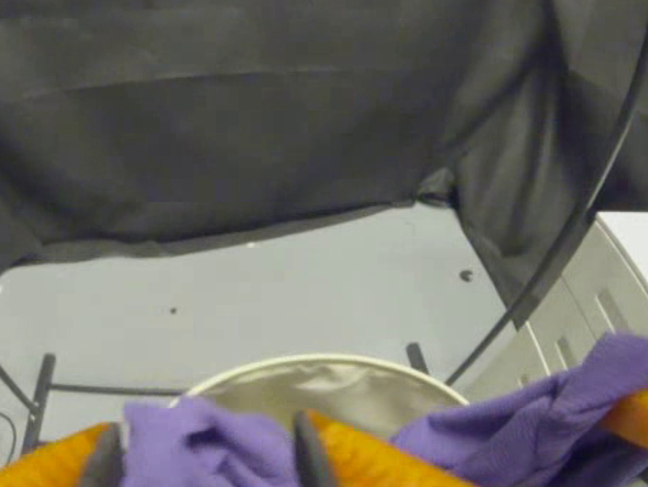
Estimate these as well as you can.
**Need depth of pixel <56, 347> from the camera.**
About 96.9 cm.

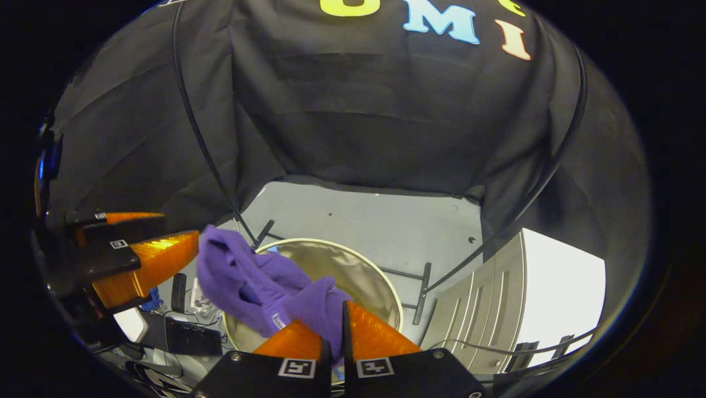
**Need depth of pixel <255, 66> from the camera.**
About 69.4 cm.

